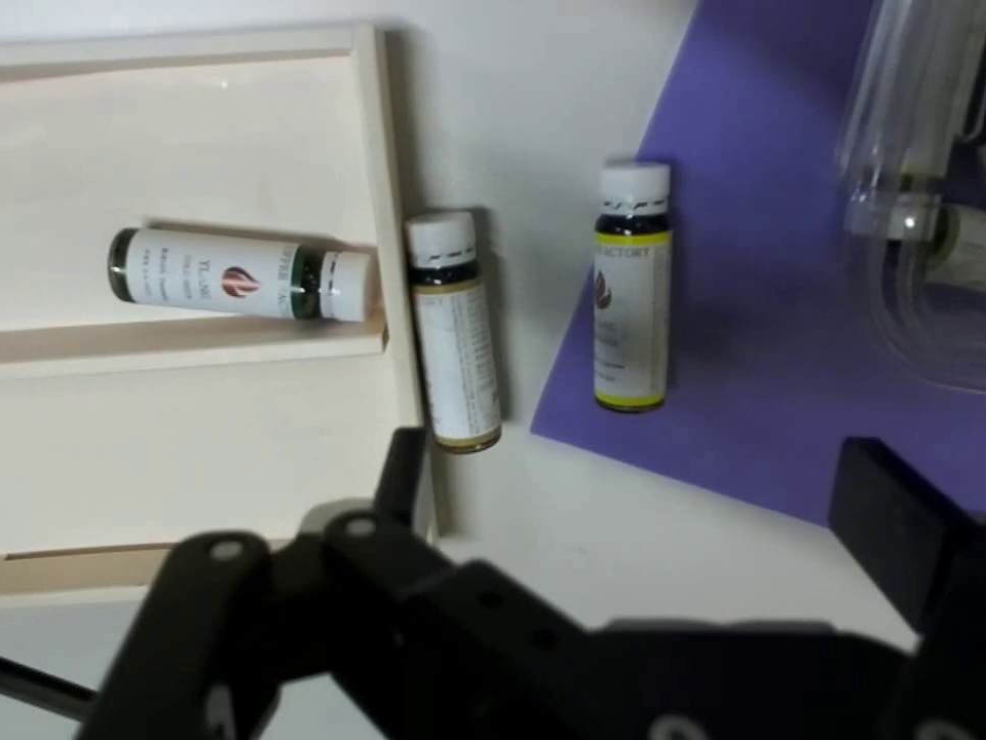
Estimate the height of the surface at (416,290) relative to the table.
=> 2.0 centimetres
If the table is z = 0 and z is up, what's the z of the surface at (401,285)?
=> 2.4 centimetres
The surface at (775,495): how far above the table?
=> 0.0 centimetres
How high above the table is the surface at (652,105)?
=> 0.0 centimetres
